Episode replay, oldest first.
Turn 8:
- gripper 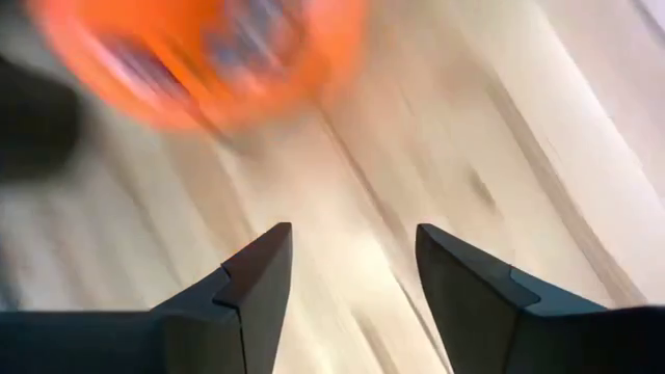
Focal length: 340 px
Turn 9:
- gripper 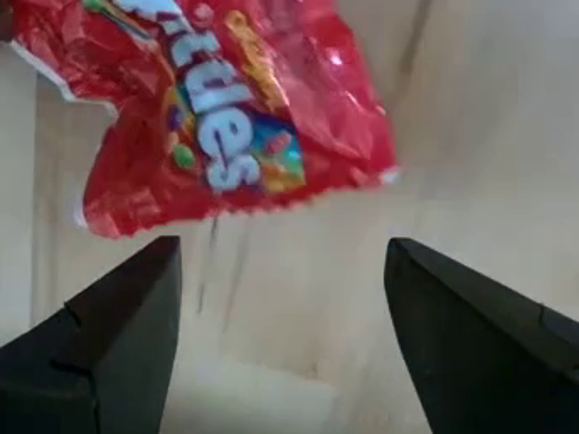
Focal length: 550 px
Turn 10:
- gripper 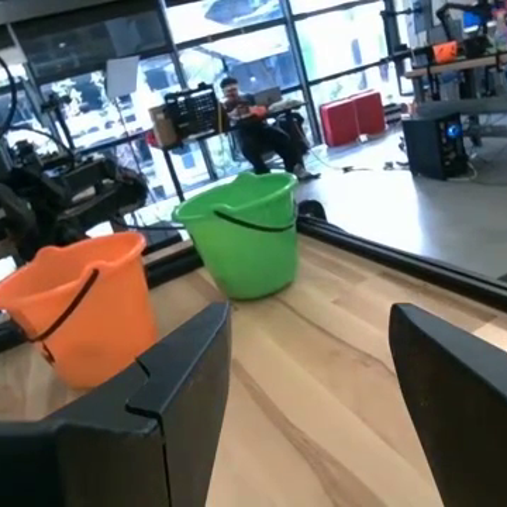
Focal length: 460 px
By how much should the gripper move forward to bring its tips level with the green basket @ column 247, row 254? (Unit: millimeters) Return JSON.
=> {"answer_mm": 422}
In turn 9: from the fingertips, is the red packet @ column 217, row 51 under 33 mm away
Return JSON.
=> {"answer": false}
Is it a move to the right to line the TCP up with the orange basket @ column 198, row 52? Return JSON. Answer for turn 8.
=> {"answer": false}
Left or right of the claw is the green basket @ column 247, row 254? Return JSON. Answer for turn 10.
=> {"answer": "left"}
